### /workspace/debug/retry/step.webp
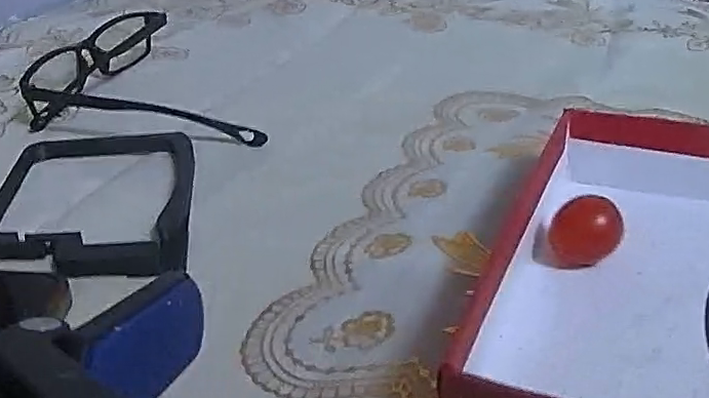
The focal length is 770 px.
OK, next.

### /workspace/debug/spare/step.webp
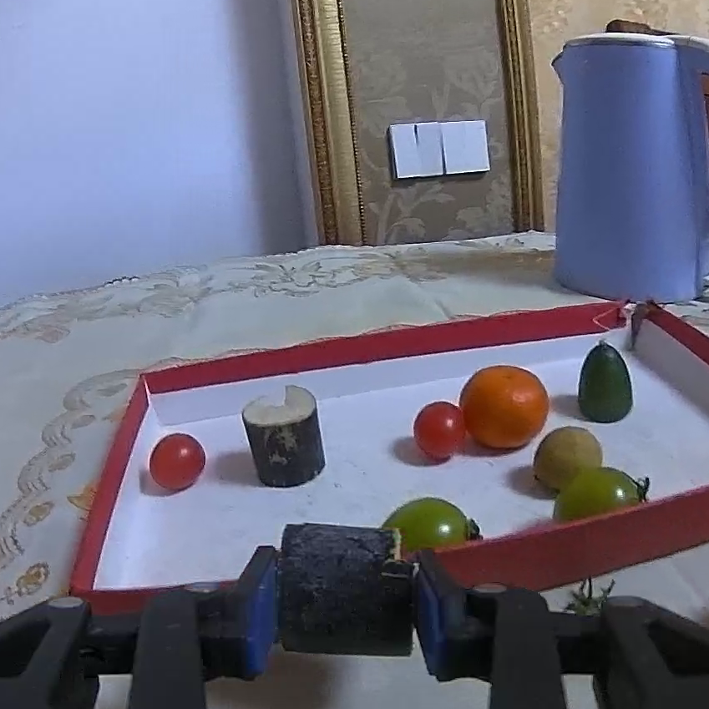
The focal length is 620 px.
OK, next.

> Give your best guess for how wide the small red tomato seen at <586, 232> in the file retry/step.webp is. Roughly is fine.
About 29 mm.
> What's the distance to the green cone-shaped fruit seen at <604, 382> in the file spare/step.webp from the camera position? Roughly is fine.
About 304 mm.
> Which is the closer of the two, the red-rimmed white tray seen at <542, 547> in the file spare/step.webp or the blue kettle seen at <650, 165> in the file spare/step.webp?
The red-rimmed white tray.
